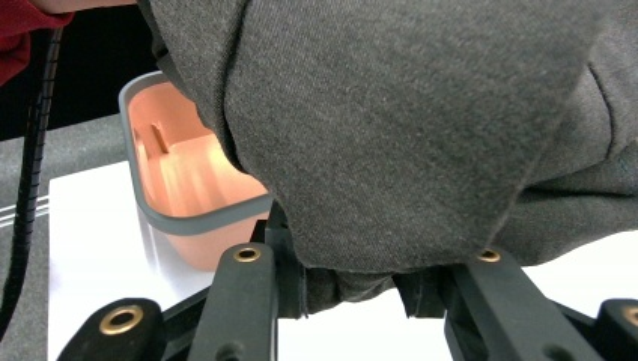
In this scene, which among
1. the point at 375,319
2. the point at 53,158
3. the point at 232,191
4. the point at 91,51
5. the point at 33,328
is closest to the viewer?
the point at 375,319

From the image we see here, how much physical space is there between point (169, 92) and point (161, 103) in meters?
0.013

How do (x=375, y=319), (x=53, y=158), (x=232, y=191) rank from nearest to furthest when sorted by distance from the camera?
(x=375, y=319) → (x=232, y=191) → (x=53, y=158)

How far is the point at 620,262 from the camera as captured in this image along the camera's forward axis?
0.300m

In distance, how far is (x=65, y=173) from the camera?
44.13 inches

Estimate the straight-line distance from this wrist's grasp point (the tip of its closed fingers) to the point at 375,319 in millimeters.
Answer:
180

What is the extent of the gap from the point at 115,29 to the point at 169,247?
0.957m

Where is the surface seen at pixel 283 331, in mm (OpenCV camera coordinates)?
(-26, 115, 248)

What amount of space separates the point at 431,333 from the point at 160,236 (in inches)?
9.67

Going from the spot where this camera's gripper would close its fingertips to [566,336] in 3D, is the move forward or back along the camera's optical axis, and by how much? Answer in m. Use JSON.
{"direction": "back", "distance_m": 0.060}

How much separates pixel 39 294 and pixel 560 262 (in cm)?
109.9

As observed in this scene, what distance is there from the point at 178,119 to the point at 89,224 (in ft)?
0.438

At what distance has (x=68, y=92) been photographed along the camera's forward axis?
1.025 meters

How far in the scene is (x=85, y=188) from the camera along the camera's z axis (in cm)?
33.3

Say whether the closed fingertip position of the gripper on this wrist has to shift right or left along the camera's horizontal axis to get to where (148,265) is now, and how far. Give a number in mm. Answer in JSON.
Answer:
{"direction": "left", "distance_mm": 155}

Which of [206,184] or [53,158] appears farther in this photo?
[53,158]

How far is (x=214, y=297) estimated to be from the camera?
61mm

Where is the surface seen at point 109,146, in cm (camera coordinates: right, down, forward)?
(-77.8, -12.5, 120.9)

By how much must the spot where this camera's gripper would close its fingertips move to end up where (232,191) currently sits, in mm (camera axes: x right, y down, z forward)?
(-96, 5, 220)

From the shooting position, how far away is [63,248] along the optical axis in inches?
11.25

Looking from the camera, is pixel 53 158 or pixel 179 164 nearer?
pixel 179 164

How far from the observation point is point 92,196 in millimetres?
327

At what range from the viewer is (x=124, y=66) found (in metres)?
1.056

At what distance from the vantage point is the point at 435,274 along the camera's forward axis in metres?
0.077

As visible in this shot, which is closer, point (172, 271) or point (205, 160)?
point (172, 271)

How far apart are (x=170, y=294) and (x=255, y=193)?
0.390ft

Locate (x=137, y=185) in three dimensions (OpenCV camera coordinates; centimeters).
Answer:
(-12.7, 0.4, 22.9)
